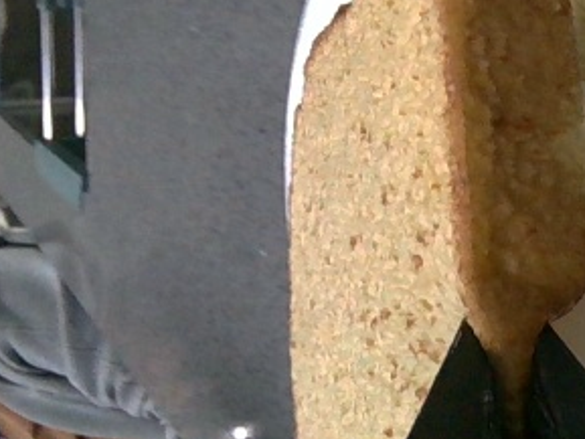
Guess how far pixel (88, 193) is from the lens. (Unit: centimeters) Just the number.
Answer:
77.8
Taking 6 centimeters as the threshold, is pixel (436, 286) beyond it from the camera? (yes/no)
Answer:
yes
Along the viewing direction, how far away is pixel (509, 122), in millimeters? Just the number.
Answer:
87
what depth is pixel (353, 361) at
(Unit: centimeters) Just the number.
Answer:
14.2
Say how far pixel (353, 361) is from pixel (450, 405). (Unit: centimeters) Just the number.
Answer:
6.2
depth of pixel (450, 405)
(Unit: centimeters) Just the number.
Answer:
8.1
